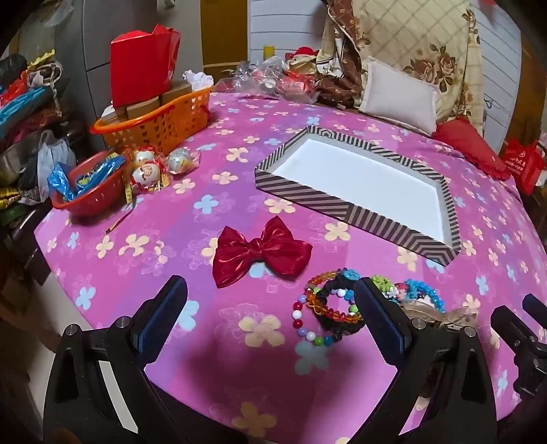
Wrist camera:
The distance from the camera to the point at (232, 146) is 0.436 metres.
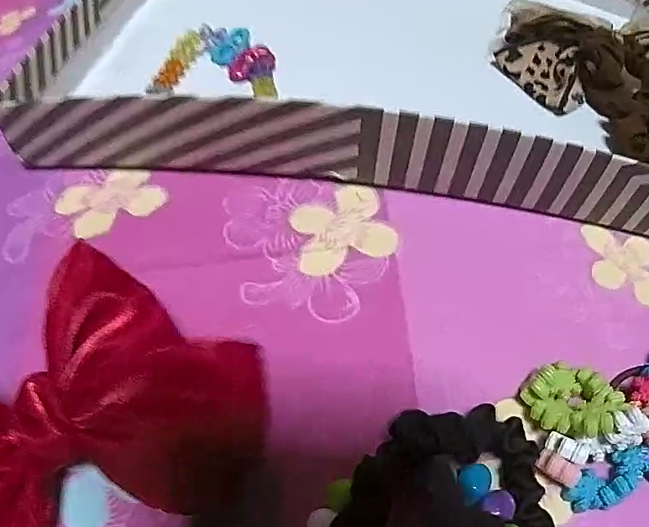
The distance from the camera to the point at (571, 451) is 0.122 metres.
